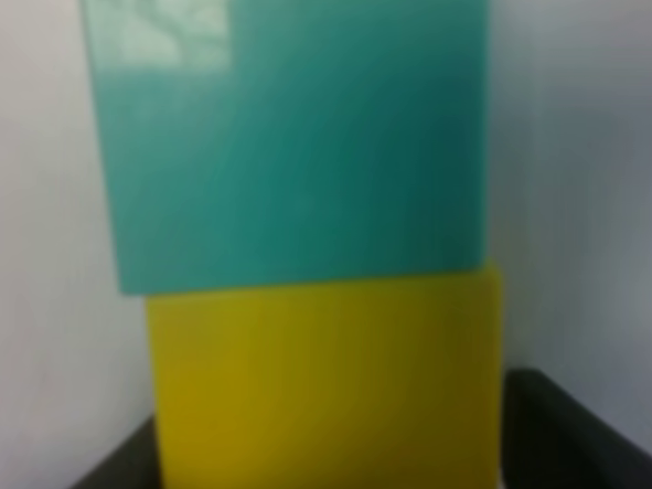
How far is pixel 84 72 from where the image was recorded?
0.324 ft

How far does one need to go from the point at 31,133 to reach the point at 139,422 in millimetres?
51

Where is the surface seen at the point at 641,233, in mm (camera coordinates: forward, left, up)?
(108, -50, 2)

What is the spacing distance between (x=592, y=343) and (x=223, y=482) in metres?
0.065

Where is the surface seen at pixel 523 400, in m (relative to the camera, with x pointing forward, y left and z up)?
(0.109, -0.032, -0.025)

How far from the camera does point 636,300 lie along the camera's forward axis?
111 millimetres

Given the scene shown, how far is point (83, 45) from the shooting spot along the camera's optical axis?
9.8 centimetres

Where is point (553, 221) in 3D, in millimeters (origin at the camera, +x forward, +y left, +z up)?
(107, -36, 4)

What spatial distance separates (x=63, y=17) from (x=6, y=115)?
0.017 meters

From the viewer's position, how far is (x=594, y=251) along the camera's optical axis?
10.9cm

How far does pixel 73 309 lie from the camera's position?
4.26 inches

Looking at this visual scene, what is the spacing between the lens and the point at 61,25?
3.79 inches

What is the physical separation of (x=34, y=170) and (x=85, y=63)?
0.058 ft

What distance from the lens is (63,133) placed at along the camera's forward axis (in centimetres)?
10.0

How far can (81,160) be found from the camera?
102 millimetres

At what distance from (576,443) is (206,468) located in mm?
53

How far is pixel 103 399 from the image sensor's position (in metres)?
0.112
